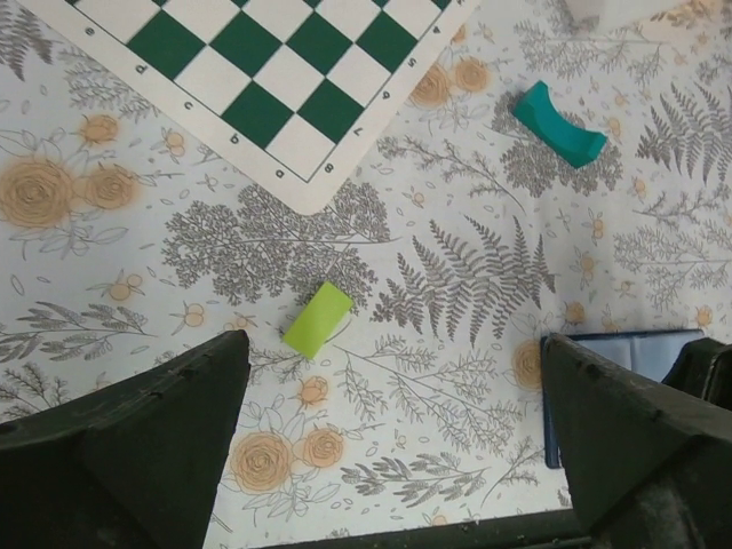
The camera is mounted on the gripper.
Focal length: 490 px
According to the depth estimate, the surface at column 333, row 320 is 0.336 metres from the camera.
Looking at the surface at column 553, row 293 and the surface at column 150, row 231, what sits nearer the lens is the surface at column 150, row 231.
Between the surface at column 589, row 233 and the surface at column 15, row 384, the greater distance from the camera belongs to the surface at column 589, row 233.
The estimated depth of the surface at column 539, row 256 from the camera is 0.391 metres.
